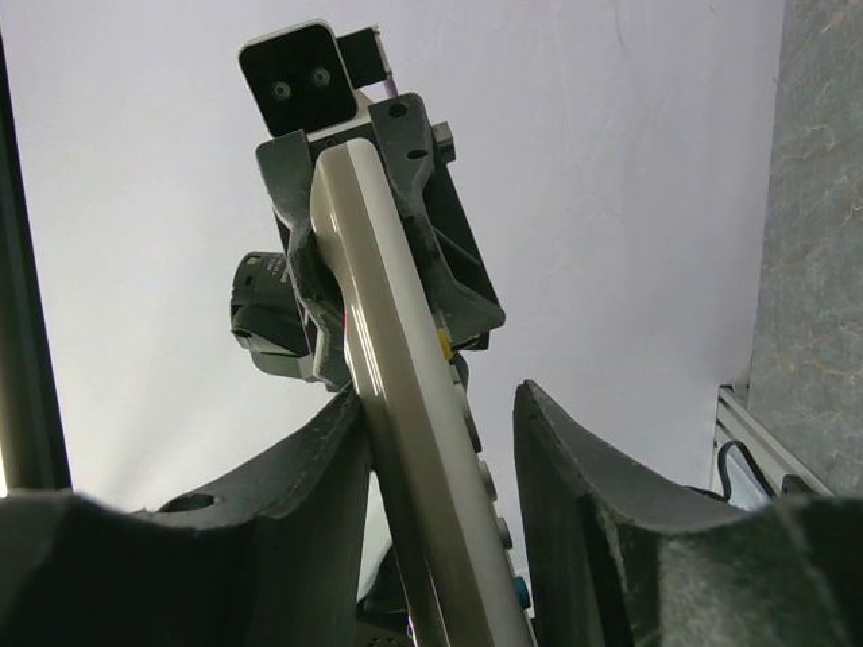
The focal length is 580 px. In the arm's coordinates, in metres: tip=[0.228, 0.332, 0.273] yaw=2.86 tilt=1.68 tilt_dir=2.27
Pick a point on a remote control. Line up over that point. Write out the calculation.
Remote control: pixel (402, 351)
Spot straight below the gripper: right of the picture
Offset right in the picture ≈ -0.029 m
Offset up in the picture ≈ -0.021 m
Picture right, in the arm's axes = (cos(yaw), sin(yaw)) = (cos(2.86), sin(2.86)) = (-0.961, 0.278)
Picture up, in the arm's axes = (-sin(yaw), cos(yaw)) = (-0.278, -0.961)
Move = offset right * picture right + offset up * picture up = -0.029 * (-0.961, 0.278) + (-0.021) * (-0.278, -0.961) = (0.034, 0.012) m
New position = tip + move = (0.228, 0.332) + (0.034, 0.012) = (0.262, 0.344) m
Distance to move = sqrt(0.034^2 + 0.012^2) = 0.036 m
Lined up already (within 0.02 m)? 0.036 >= 0.02, so no
